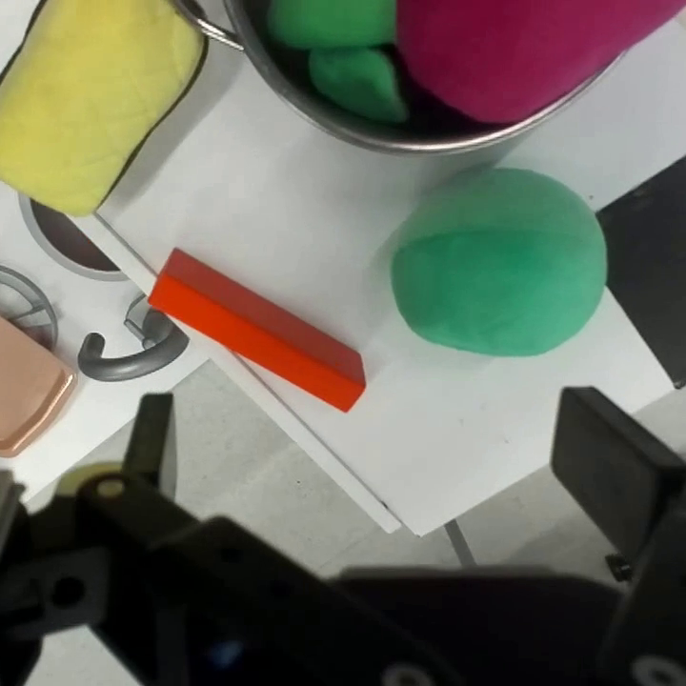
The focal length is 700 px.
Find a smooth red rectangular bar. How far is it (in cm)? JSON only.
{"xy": [257, 329], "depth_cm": 26.2}
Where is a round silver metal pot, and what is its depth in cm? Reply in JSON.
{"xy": [415, 146], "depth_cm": 20.5}
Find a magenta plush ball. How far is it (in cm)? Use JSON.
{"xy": [519, 58], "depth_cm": 17.4}
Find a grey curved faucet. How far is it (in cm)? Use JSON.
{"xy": [140, 367], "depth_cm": 55.8}
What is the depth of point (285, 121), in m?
0.26
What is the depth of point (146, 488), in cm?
11.6
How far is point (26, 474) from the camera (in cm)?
80.8
